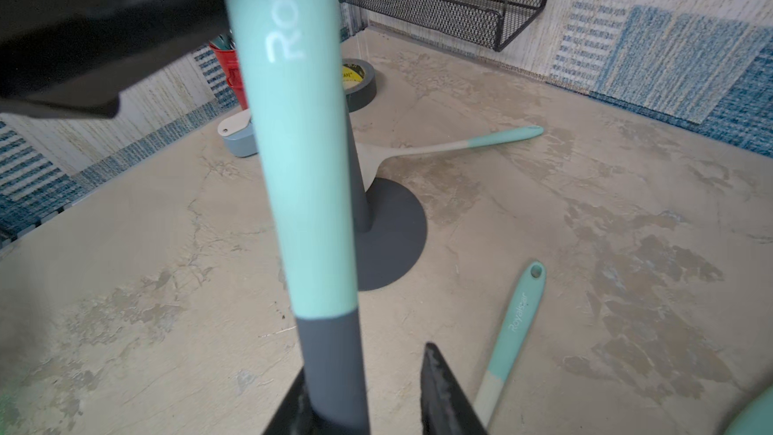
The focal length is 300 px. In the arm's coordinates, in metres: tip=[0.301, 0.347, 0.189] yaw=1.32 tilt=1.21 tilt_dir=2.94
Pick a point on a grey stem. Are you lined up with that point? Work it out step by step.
Grey stem: at (333, 370)
Spot straight below the gripper: (378, 366)
Gap right in the image: about -0.005 m
Gap up in the image: about -0.009 m
Image right, in the arm's axes = (cos(yaw), sin(yaw)) = (cos(1.32), sin(1.32)) = (0.248, 0.969)
Image up, in the arm's axes = (-sin(yaw), cos(yaw)) = (-0.969, 0.248)
Move = gap right * image right + gap up * image up = -0.005 * (0.248, 0.969) + (-0.009) * (-0.969, 0.248) = (0.007, -0.007) m
New position = tip + move = (0.301, 0.347) + (0.007, -0.007) = (0.308, 0.340) m
Length of the move = sqrt(0.007^2 + (-0.007)^2) = 0.010 m
Lined up (within 0.02 m)? 0.010 < 0.02, so yes
